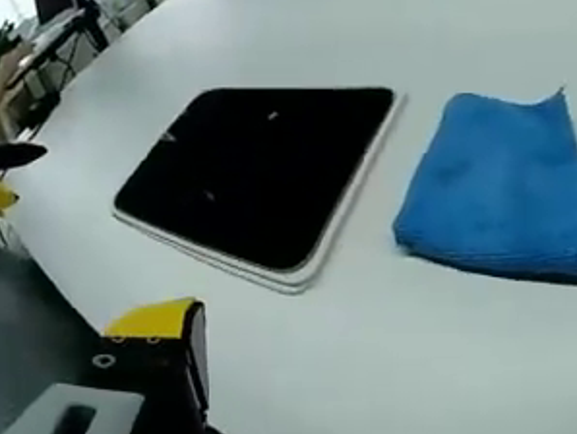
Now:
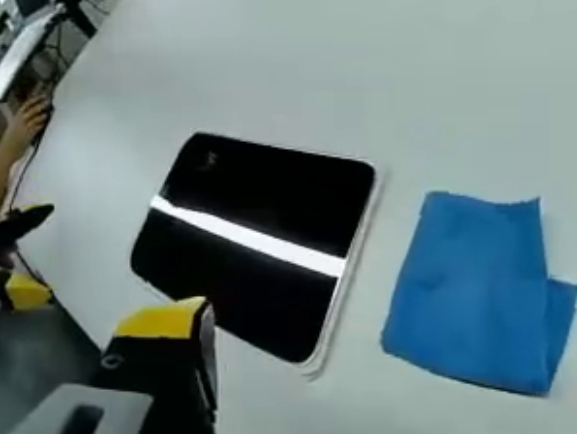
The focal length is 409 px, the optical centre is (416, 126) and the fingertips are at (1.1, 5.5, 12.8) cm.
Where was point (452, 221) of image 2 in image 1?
[475, 118]
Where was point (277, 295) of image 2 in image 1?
[273, 201]
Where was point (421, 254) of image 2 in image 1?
[443, 146]
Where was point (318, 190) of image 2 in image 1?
[332, 117]
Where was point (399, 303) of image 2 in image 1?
[417, 191]
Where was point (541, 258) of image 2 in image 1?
[573, 147]
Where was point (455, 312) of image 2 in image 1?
[482, 196]
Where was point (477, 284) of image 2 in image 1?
[505, 169]
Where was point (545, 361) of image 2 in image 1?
out of view
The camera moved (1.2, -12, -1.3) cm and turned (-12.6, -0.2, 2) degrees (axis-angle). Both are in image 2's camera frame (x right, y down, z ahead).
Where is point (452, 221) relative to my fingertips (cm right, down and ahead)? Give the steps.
Match in image 1: (475, 118)
Lens distortion: small
Without the rotation = (475, 118) rotated by (12.6, 0.2, -2) degrees = (476, 24)
Parallax in y = 24 - 221 = -197 px
Pixels from centre = 24 - 126 = -102 px
Depth = (focal length * move down - pixels from centre * move ahead) / parallax = (409 * (-12) - (-102) * (-1.3)) / (-197) = (-4908 - 132.6) / (-197) = -5040.6 / (-197) = 25.6 cm
Right of the camera ≈ 2.3 cm
Down from the camera ≈ 6.1 cm
Offset = (right, down, depth) - fingertips = (2.3, 6.1, 25.6) - (1.1, 5.5, 12.8) = (1.2, 0.6, 12.8) cm
Between the fingers? no
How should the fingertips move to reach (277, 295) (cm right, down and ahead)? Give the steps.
Match in image 1: (273, 201)
Lens distortion: too large to triangulate
Depth by eye ≈ 25.9 cm
Right of the camera ≈ -9.8 cm
Down from the camera ≈ 11.9 cm
Offset = (right, down, depth) - fingertips = (-9.8, 11.9, 25.9) - (1.1, 5.5, 12.8) = (-10.9, 6.4, 13.1) cm
Between the fingers? no
